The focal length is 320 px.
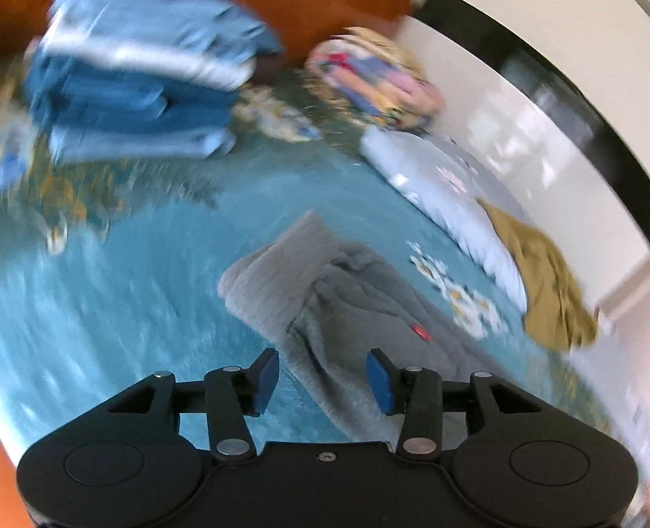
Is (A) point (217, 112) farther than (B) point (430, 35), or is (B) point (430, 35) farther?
(B) point (430, 35)

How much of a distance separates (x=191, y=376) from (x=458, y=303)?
1.282ft

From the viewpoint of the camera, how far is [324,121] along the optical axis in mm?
709

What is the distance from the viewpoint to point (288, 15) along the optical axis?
75.2 centimetres

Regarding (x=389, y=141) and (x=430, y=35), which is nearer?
(x=389, y=141)

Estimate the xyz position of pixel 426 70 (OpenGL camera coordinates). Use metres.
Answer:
(0.587, 1.141, -1.549)

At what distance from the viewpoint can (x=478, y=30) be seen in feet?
4.26

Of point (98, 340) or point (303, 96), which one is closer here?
point (98, 340)

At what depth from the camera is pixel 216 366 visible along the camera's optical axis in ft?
0.64

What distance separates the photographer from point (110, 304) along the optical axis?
7.07 inches

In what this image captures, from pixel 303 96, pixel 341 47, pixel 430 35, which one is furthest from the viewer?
pixel 430 35

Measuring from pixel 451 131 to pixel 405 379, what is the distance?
1.86 m

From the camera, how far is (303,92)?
79.5 centimetres

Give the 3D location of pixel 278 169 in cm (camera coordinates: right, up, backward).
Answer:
(-6.5, 13.4, -43.4)

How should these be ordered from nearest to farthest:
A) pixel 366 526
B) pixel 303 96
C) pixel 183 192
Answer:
pixel 366 526 < pixel 183 192 < pixel 303 96

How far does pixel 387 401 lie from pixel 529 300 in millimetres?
576

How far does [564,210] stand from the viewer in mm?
1448

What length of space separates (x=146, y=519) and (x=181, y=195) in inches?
11.88

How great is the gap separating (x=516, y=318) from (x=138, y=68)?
0.69 m

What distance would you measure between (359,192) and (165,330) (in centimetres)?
40.6

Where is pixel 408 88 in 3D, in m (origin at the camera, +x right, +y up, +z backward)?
(0.271, 0.582, -0.911)

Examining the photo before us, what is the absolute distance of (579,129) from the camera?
1235mm

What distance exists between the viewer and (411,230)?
0.53m
